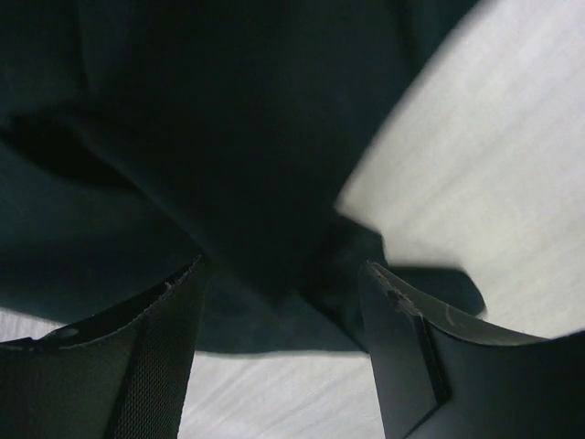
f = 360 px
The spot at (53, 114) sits 0.126m from the camera.
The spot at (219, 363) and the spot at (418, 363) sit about 0.206m from each other.
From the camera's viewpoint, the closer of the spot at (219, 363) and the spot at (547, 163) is the spot at (547, 163).
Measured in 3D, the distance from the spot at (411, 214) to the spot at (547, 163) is 0.056m.
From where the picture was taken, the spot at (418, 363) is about 0.085m away.
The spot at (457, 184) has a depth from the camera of 0.152m.
